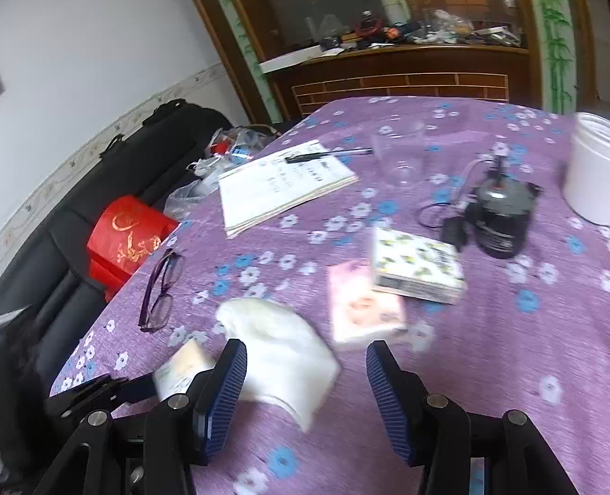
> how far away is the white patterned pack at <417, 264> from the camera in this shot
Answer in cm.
Somewhere near 19.3 centimetres.
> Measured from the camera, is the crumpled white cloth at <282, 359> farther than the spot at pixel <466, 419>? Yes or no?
yes
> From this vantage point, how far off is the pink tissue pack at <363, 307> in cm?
Approximately 20.1 centimetres.
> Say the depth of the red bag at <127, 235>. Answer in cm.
I'd estimate 70.8 centimetres.
